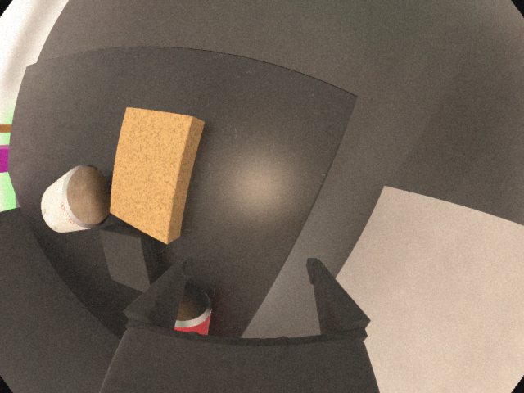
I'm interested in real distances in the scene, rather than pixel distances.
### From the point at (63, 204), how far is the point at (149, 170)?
4.3 in

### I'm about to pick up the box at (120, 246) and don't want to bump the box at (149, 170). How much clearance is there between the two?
0.4 in

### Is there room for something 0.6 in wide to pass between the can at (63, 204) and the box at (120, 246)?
no

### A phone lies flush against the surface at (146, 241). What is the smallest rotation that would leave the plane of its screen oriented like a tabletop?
90°

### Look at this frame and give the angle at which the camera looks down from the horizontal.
77°

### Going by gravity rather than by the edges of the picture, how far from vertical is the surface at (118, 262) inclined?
90°

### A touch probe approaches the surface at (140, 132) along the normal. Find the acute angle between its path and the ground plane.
90°

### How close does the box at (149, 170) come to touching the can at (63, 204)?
0.6 in

